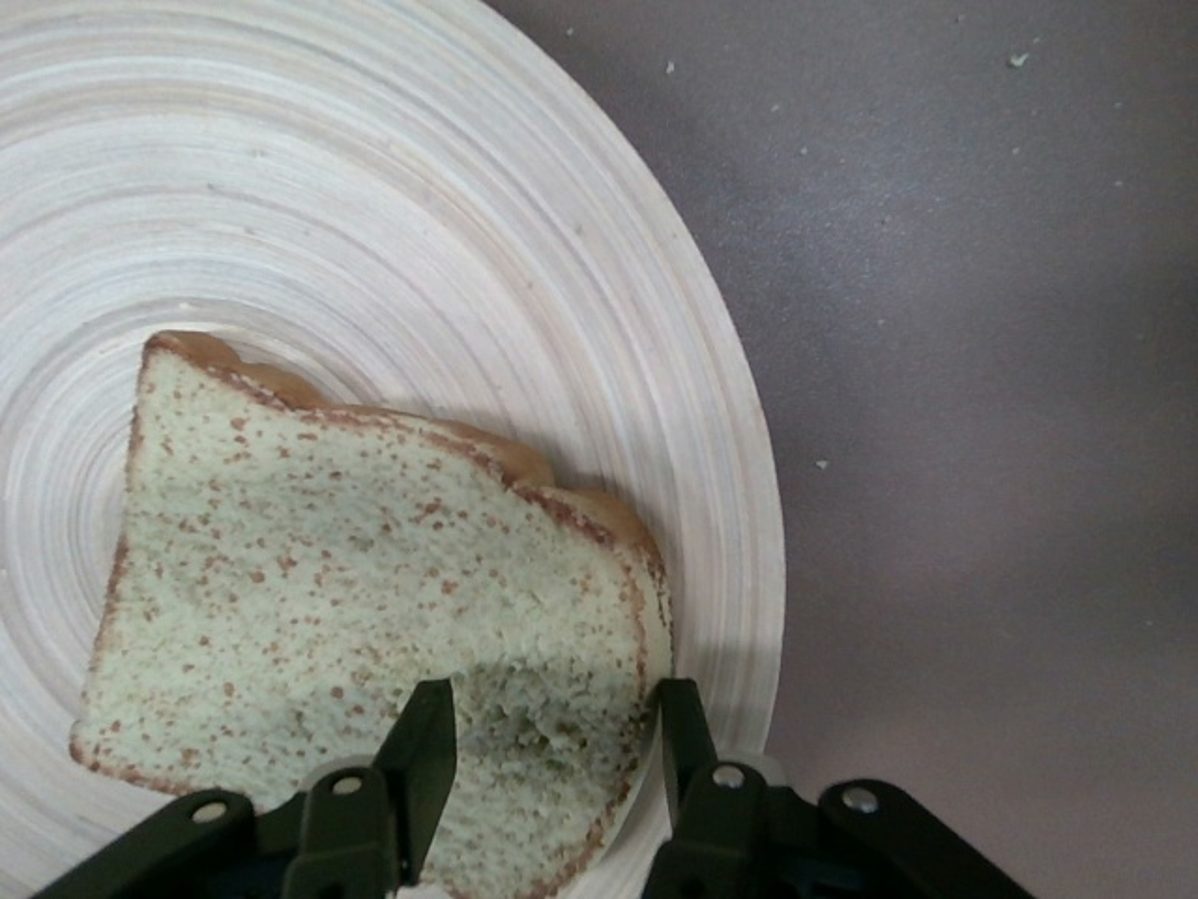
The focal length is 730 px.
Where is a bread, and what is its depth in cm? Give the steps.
Position in the image: (322, 557)
Opposite edges: (120, 542), (647, 724)
Span in pixels = sqrt((647 - 120)^2 + (724 - 542)^2) = 558 px
Physical span: about 12.6 cm
Distance = focal length * physical span / span in pixels = 730 * 12.6 / 558 = 16.5 cm
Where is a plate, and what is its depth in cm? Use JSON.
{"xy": [377, 195], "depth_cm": 16.0}
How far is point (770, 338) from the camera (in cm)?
18.0
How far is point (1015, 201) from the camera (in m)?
0.171
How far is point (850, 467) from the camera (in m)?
0.183
